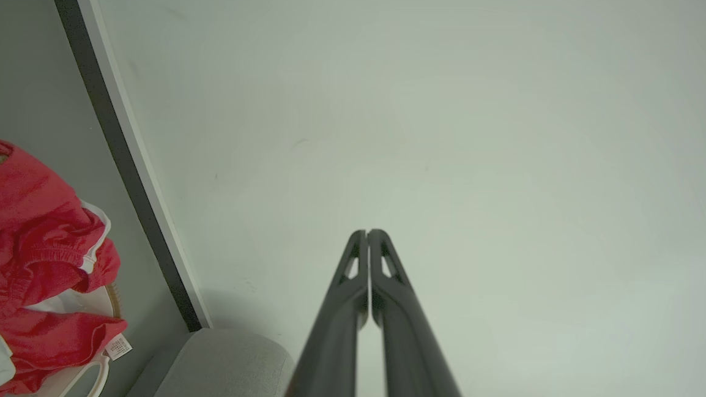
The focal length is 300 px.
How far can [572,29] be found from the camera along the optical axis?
458 mm

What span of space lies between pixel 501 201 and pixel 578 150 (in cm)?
16.4

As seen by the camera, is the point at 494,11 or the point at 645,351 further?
the point at 645,351

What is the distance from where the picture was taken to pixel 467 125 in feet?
1.77

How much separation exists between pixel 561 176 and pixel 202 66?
689 mm

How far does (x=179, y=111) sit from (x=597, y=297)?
3.346ft

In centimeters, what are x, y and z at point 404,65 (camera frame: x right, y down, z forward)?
(8.6, -22.0, 50.0)

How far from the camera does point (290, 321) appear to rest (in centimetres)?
80.9

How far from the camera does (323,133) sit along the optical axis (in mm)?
561

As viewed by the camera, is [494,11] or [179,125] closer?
[494,11]

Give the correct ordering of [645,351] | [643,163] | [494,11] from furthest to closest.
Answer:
[645,351] → [643,163] → [494,11]

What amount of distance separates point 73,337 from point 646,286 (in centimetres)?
111.8

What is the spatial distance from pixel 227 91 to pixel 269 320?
594mm

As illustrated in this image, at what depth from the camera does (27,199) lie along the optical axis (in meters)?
0.31

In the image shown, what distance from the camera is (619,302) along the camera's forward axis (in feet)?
2.29

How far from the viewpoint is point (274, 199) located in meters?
0.63

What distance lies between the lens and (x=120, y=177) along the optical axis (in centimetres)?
61.7

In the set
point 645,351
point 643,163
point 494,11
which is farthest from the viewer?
point 645,351

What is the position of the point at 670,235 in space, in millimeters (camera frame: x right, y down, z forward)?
(693, 78, 599)

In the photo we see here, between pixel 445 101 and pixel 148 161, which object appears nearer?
pixel 445 101

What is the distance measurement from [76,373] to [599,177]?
0.91 meters

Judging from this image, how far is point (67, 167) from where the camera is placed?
50.6 centimetres

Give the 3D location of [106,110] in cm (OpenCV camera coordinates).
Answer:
(-45.4, -16.2, 55.4)
